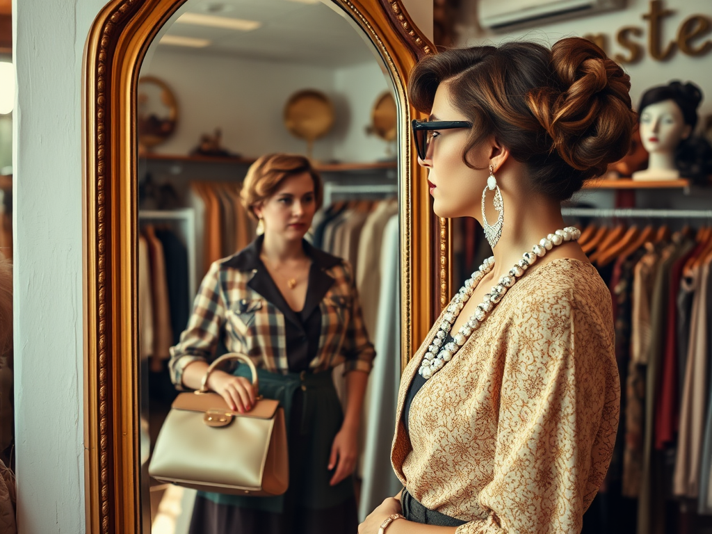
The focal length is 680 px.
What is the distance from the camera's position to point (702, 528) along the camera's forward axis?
2270mm

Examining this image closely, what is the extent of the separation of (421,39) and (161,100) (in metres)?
0.83

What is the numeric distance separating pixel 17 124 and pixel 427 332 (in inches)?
35.1

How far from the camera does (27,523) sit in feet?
4.02

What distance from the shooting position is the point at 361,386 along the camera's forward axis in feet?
5.59

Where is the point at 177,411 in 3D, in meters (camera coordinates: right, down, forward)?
(-0.38, 0.31, 1.45)

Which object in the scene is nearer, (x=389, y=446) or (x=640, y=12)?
(x=389, y=446)

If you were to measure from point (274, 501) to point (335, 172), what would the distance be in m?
1.14

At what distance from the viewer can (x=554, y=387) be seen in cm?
81

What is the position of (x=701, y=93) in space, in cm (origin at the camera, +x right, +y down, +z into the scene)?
(117, -59, 230)

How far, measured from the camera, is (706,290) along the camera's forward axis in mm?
2107

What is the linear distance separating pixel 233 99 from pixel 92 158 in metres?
1.04

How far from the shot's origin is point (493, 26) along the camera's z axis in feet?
9.42

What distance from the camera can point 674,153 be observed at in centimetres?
232

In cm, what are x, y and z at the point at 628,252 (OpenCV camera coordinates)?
(92, -5, 229)

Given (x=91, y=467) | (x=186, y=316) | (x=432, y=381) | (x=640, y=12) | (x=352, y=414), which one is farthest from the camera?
(x=640, y=12)

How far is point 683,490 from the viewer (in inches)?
85.0

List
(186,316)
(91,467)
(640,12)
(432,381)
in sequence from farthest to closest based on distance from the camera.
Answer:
(640,12)
(186,316)
(91,467)
(432,381)

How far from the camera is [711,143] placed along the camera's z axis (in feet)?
7.45

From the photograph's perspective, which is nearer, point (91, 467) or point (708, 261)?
point (91, 467)

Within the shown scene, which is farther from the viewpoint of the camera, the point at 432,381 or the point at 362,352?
the point at 362,352

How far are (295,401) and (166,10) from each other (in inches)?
35.9

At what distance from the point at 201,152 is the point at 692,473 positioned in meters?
1.86
